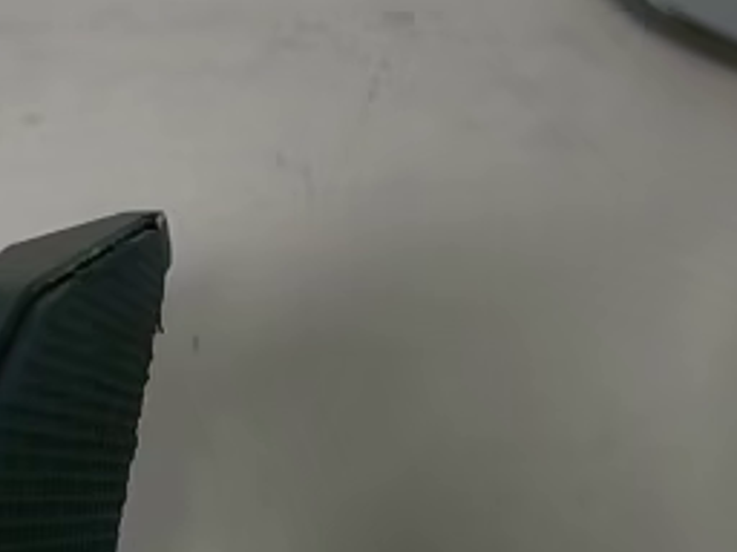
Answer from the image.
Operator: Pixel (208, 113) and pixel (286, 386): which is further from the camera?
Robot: Pixel (208, 113)
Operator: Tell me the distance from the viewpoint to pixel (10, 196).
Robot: 0.136 m
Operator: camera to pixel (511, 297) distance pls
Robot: 0.126 m
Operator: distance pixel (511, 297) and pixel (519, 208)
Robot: 0.014 m
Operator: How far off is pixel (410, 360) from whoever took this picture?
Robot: 0.120 m
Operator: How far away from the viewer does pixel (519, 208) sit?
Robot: 0.135 m
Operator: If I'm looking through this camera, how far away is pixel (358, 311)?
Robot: 0.124 m
